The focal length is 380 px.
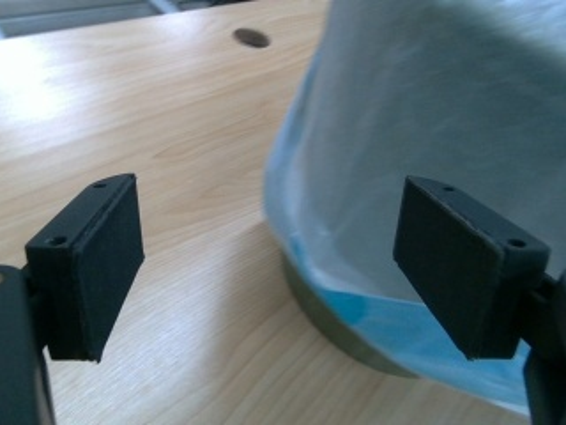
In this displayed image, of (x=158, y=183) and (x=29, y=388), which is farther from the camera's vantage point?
(x=158, y=183)

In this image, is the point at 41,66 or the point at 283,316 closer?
the point at 283,316

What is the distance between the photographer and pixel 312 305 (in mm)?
244

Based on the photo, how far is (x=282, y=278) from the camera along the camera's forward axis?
0.885ft

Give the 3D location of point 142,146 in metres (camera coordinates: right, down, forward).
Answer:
(-0.118, -0.056, 0.311)

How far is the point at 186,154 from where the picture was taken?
31.9 centimetres

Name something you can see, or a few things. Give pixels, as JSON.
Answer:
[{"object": "bag", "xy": [437, 151]}]

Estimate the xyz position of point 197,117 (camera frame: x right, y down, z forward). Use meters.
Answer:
(-0.081, -0.089, 0.355)

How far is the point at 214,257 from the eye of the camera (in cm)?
26.5

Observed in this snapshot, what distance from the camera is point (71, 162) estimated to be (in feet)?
0.92

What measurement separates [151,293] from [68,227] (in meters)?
0.17

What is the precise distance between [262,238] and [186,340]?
96mm

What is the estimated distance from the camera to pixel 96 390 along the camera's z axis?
191 millimetres

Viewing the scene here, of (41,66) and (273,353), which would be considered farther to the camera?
(41,66)

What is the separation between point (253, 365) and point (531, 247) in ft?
0.60

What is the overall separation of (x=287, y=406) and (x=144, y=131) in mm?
241

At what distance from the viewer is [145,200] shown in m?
0.28

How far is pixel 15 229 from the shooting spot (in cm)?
23.2
